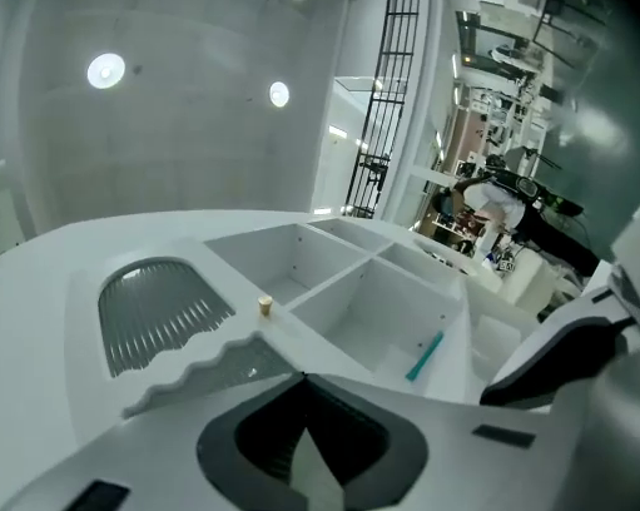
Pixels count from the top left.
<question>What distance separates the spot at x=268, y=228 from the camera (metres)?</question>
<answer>Its depth is about 0.62 m.</answer>
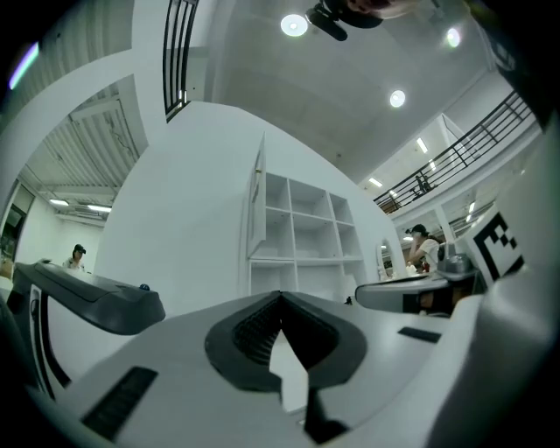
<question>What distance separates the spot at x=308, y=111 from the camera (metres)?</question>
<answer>Its depth is about 3.91 m.</answer>
